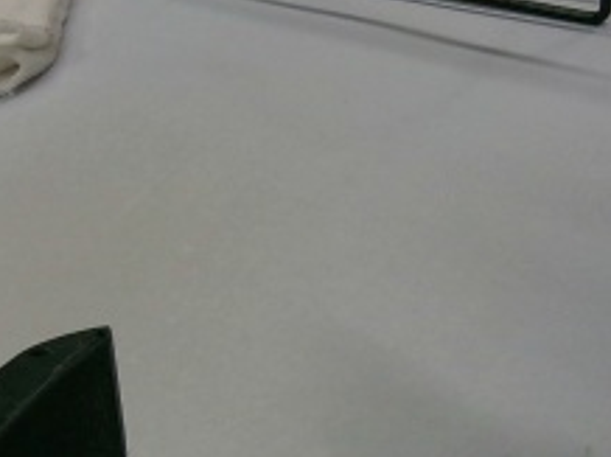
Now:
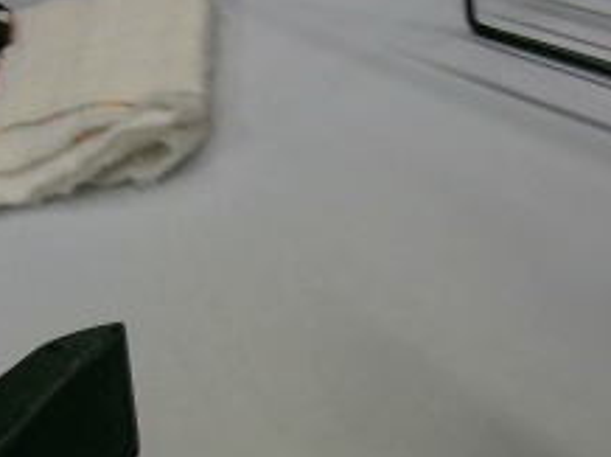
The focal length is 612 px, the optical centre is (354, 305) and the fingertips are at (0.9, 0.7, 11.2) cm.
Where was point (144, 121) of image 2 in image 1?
out of view
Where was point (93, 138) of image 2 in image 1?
out of view
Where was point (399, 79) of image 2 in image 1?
[196, 5]
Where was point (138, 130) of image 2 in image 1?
out of view
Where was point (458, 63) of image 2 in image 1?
out of view
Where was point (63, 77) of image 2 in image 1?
out of view
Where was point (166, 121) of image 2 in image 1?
[11, 40]
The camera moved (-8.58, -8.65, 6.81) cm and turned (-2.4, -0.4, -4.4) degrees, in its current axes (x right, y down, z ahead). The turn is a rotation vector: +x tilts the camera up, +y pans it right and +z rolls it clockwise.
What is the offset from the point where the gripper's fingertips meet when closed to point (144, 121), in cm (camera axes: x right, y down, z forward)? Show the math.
Same point in image 1: out of view, so can't triangulate
Depth by eye ≈ 23.6 cm
Right of the camera = (x − centre x) × depth / focal length = (144 − 354) × 23.6 / 612 = -8.1 cm
Down from the camera = (y − centre y) × depth / focal length = (121 − 305) × 23.6 / 612 = -7.1 cm
From the fingertips = (right, down, depth) − fingertips = (-8.1, -7.1, 23.6) − (0.9, 0.7, 11.2) = (-9.0, -7.8, 12.4) cm
If I closed now, would that point be between the fingertips? no
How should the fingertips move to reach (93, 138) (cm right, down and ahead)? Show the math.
Same point in image 1: out of view, so can't triangulate
Depth by eye ≈ 24.0 cm
Right of the camera = (x − centre x) × depth / focal length = (93 − 354) × 24.0 / 612 = -10.2 cm
Down from the camera = (y − centre y) × depth / focal length = (138 − 305) × 24.0 / 612 = -6.5 cm
From the fingertips = (right, down, depth) − fingertips = (-10.2, -6.5, 24.0) − (0.9, 0.7, 11.2) = (-11.1, -7.2, 12.8) cm
If I closed now, would that point be between the fingertips? no
